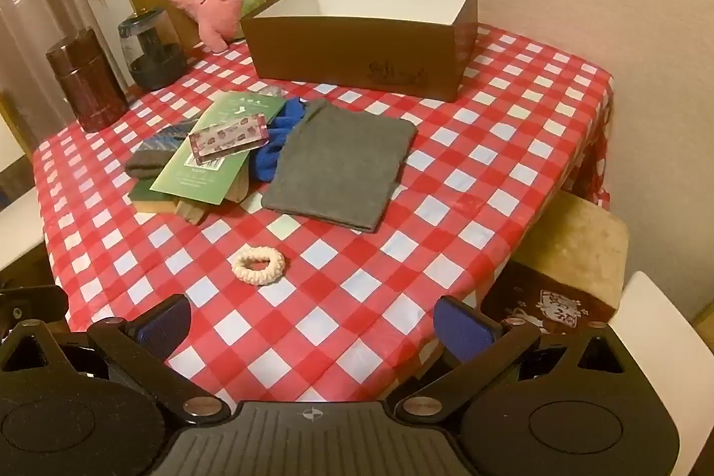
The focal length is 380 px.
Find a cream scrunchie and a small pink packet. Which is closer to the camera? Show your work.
Cream scrunchie: at (266, 254), depth: about 35.8 cm
Small pink packet: at (241, 134), depth: about 41.6 cm
Compare the depths: 35.8 < 41.6
Answer: cream scrunchie
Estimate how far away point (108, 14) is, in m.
0.931
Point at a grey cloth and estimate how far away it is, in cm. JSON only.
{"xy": [339, 163], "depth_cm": 41.9}
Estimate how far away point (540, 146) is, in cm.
39.5
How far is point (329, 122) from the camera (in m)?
0.464
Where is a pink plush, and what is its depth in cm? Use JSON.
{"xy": [213, 3], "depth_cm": 68.7}
